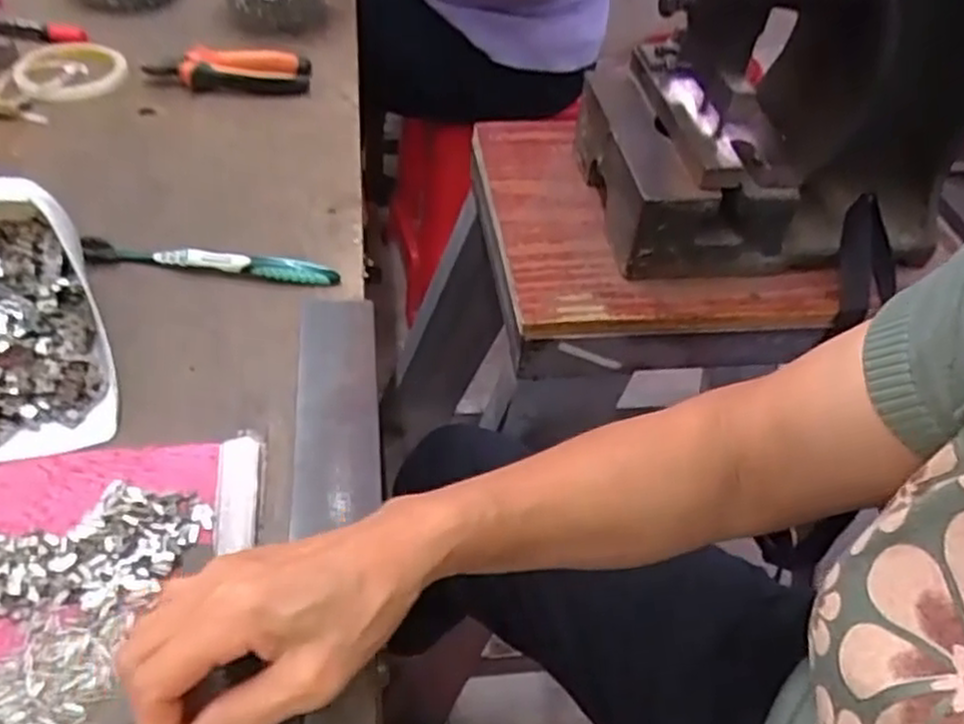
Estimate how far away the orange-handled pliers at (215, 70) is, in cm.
73.9
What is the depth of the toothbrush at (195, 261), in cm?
55.1
